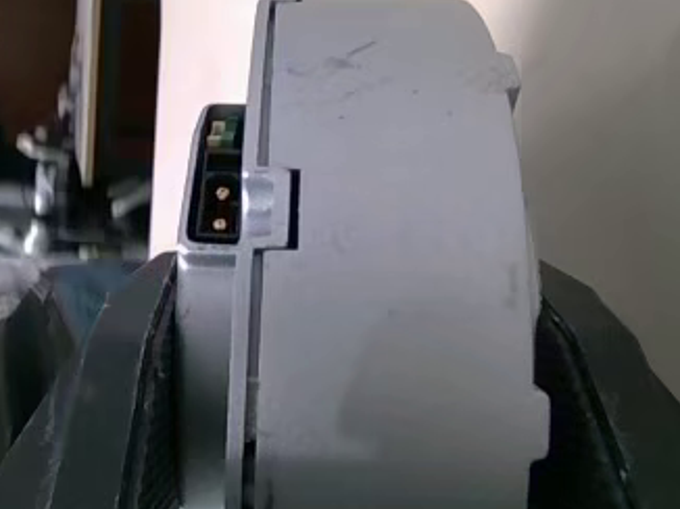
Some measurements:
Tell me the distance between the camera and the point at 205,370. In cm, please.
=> It's 8.0 centimetres away.
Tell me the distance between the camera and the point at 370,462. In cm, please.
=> It's 7.1 centimetres away.
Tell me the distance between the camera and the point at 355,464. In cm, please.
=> It's 7.1 centimetres away.
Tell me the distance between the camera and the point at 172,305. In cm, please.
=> It's 8.3 centimetres away.
